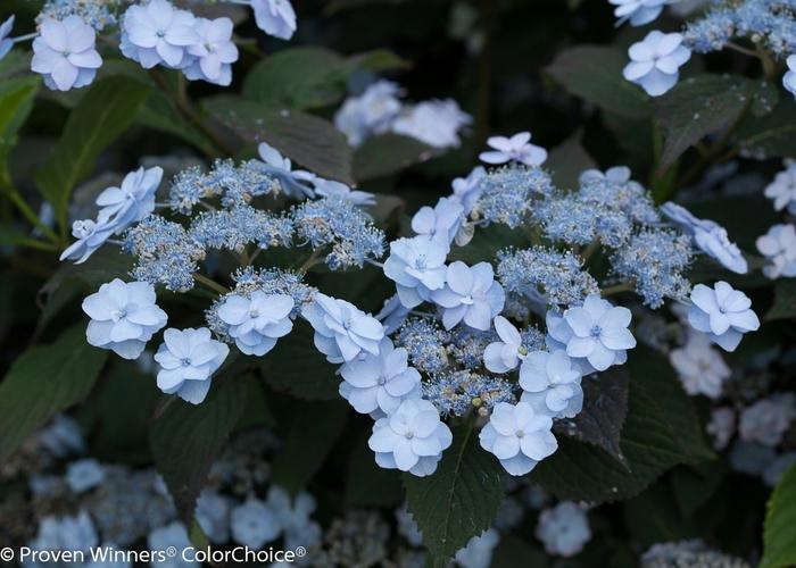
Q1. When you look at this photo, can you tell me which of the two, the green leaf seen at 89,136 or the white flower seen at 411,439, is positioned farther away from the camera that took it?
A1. the green leaf

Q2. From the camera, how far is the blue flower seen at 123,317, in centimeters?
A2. 63.9 centimeters

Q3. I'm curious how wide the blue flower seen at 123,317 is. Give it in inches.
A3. 1.2 inches

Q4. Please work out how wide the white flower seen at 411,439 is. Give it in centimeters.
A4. 3.0 centimeters

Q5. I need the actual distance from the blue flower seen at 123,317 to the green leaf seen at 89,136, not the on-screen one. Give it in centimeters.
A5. 20.2 centimeters

